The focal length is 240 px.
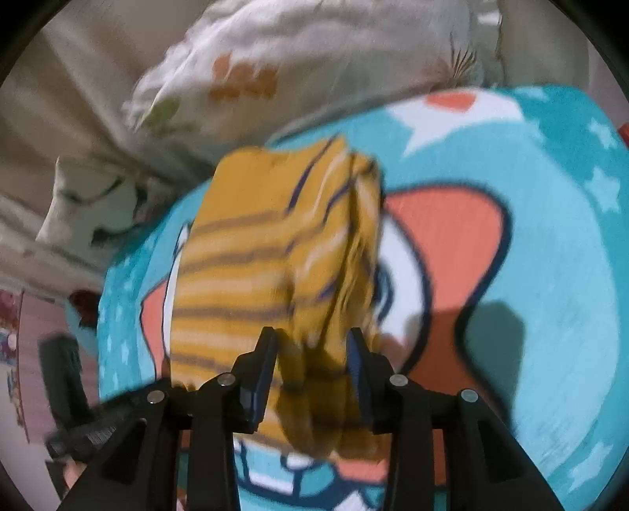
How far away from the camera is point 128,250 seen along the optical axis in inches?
19.05

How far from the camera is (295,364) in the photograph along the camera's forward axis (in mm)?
135

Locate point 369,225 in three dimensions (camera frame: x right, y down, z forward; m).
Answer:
(0.044, -0.034, 0.178)

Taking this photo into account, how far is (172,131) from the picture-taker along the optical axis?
0.815 ft

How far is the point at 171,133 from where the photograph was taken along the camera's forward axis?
25.3cm

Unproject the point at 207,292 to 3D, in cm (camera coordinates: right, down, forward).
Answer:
(-8.6, 1.9, 18.9)

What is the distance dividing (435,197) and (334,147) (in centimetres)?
9.3

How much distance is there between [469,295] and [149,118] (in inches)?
15.42

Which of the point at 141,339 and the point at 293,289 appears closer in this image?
the point at 293,289

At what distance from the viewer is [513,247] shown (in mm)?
128

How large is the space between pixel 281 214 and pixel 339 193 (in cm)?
4.8

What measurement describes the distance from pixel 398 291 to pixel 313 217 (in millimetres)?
82

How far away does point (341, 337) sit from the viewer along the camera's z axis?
145 millimetres

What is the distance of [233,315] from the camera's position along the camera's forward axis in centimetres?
16.7

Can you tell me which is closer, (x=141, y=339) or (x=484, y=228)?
(x=484, y=228)

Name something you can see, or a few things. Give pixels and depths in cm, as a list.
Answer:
- garment (252, 252): 17.8 cm

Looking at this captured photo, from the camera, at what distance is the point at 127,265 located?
1.510 ft

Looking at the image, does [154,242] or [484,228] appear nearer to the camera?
[484,228]
